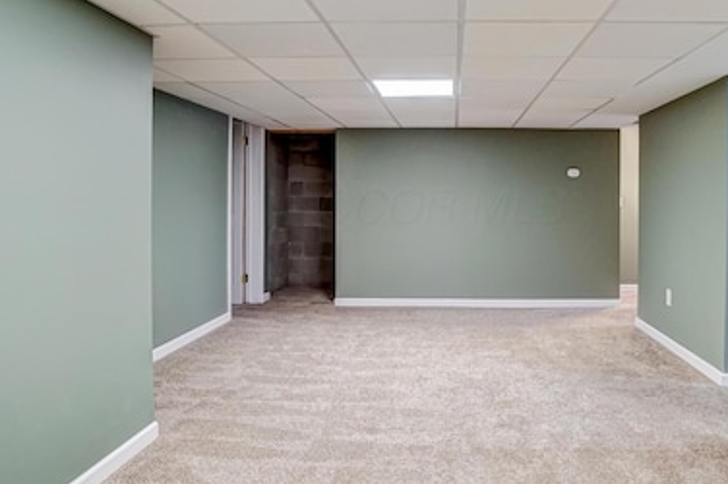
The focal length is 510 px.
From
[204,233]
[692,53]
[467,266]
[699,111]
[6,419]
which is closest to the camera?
[6,419]

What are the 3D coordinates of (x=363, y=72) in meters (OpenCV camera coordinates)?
(0.02, -1.17, 3.50)

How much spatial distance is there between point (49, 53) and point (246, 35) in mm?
886

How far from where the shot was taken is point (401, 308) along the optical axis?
629cm

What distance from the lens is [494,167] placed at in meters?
6.16

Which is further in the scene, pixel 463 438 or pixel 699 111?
pixel 699 111

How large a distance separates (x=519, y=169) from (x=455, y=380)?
3.25m

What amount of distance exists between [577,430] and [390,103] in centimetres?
311

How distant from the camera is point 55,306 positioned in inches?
94.5

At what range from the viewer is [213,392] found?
3.80m

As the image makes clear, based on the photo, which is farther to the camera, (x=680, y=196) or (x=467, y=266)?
(x=467, y=266)

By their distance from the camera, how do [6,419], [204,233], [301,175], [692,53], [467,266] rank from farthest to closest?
[301,175] → [467,266] → [204,233] → [692,53] → [6,419]

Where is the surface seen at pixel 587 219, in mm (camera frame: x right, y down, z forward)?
(2794, -279, 6017)

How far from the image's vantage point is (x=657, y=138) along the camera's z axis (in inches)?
176

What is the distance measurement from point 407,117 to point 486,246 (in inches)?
76.6

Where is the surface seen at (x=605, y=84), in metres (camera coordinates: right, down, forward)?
(1.80, -1.17, 3.51)

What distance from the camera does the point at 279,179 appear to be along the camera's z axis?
7.75 meters

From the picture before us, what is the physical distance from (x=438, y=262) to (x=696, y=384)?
3.33m

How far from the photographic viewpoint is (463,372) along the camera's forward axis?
3963 millimetres

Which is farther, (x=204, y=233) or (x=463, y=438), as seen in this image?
(x=204, y=233)

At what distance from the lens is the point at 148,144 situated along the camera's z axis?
2932 millimetres

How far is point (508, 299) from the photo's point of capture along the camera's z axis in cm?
624

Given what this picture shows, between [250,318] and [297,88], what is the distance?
2908mm
